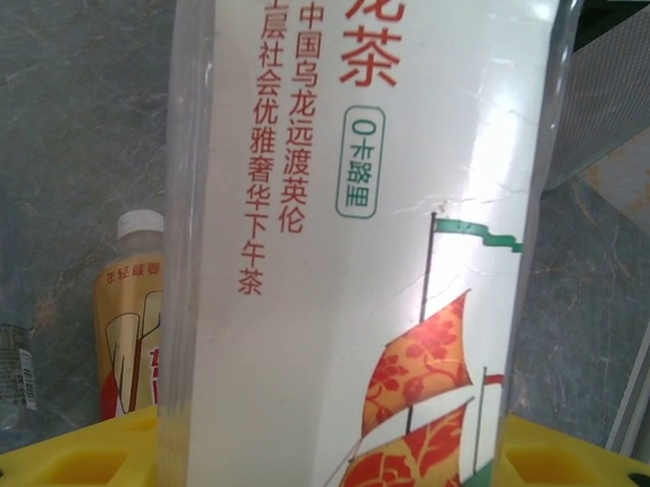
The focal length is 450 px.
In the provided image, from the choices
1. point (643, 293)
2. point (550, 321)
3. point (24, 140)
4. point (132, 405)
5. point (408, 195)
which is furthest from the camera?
point (643, 293)

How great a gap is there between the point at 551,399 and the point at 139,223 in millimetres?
351

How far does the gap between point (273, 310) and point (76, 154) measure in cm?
34.5

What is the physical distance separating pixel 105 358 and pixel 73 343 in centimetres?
6.2

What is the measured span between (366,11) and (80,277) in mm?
294

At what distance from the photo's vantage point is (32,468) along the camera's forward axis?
5.9 centimetres

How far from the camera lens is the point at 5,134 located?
32.2cm

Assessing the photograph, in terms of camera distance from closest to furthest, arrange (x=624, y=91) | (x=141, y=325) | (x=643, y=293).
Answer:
(x=141, y=325) < (x=624, y=91) < (x=643, y=293)

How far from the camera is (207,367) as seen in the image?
54 mm

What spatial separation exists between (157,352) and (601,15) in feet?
0.71

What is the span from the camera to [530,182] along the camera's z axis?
5.6 centimetres

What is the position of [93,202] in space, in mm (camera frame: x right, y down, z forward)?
(-169, -30, 319)

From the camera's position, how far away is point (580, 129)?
1.342 ft

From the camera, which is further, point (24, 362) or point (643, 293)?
point (643, 293)

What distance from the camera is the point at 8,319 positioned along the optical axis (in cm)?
21.8

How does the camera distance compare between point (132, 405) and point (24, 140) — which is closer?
point (132, 405)

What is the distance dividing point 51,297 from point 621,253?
0.57 m

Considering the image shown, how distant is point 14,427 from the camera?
19.7 centimetres

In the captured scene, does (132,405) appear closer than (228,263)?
No

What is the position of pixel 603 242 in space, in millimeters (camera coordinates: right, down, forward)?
(317, -1, 520)

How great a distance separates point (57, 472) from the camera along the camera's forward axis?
0.201 feet

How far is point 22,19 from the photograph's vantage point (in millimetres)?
386

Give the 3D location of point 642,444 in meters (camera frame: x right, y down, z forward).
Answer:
(0.267, 0.170, 0.382)
